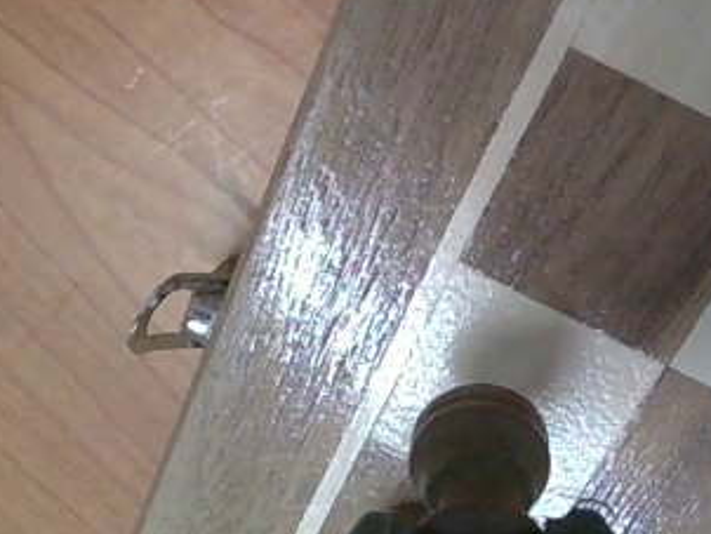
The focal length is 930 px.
- range to the spot at <669, 372>: 11.4 centimetres
- viewer distance to the spot at <24, 471>: 18.4 centimetres
- depth of the spot at <634, 292>: 11.1 centimetres
